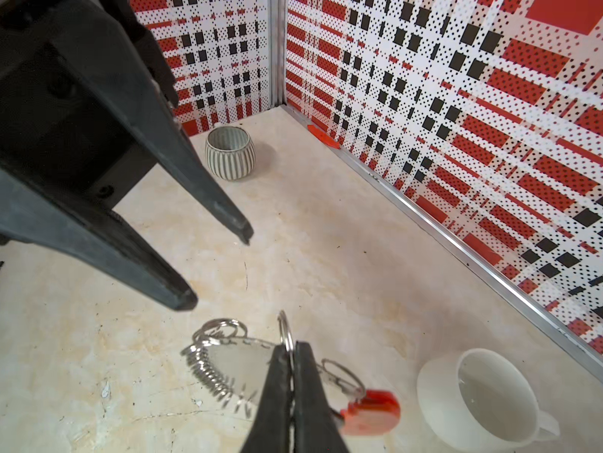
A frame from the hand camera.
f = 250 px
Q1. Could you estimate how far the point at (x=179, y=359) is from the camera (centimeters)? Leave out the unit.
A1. 33.7

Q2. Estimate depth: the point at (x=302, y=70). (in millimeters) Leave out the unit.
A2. 662

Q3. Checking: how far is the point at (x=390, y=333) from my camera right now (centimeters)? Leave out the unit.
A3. 38.5

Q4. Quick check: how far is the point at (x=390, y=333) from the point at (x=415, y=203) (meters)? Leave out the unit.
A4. 0.303

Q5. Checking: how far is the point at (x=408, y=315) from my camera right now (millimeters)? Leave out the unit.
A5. 403

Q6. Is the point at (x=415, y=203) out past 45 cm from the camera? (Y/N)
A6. Y

